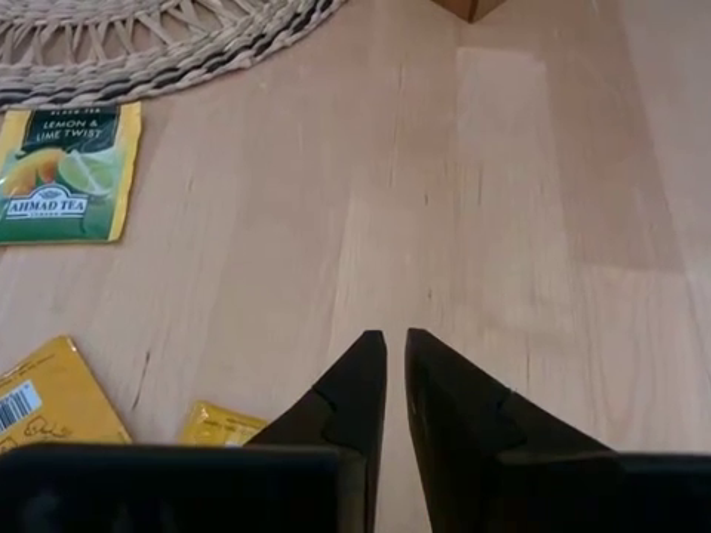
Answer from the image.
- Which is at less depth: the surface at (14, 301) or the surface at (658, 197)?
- the surface at (14, 301)
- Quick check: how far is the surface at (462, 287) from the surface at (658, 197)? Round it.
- 0.10 m
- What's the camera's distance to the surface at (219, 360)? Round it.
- 0.17 m
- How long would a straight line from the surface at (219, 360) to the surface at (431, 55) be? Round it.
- 0.19 m
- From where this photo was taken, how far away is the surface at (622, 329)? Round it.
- 0.19 m
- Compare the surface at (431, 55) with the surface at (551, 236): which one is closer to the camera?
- the surface at (551, 236)
